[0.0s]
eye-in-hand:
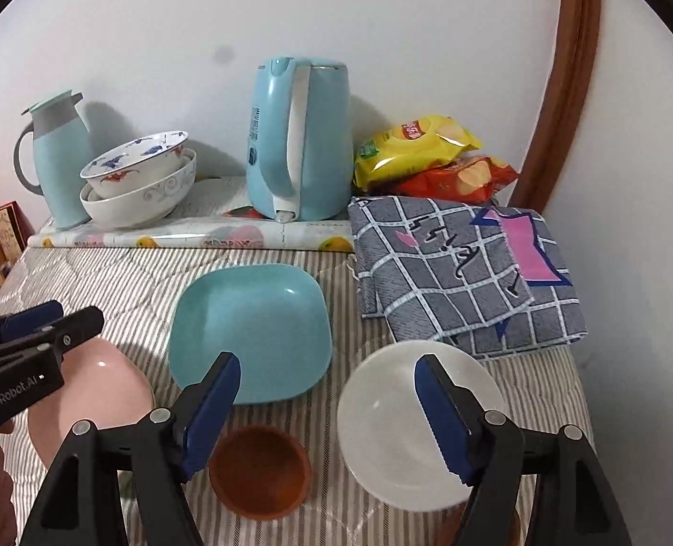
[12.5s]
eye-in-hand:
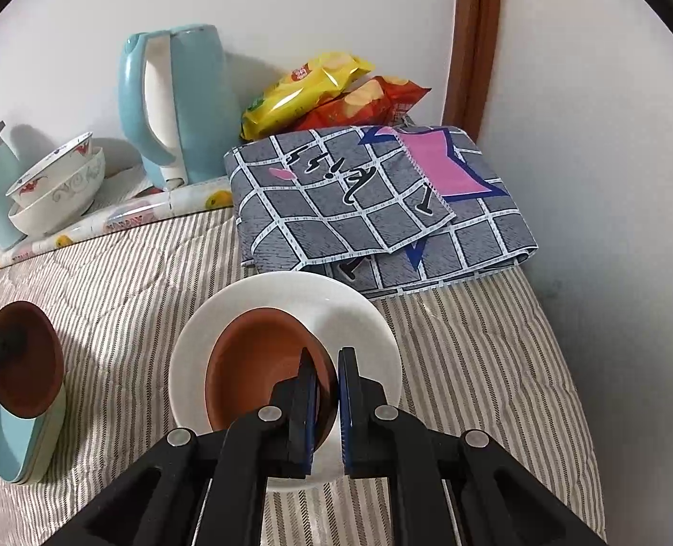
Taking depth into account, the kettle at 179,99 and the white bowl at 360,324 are 29.2 cm apart.
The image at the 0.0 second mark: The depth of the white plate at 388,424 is 21.2 cm.
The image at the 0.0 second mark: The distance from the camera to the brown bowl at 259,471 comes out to 17.7 cm.
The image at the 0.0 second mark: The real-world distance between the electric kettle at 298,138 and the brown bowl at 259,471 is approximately 31.5 cm.
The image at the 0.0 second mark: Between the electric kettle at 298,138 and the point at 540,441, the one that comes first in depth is the point at 540,441.
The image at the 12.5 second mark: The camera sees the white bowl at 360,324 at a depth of 16.3 cm.
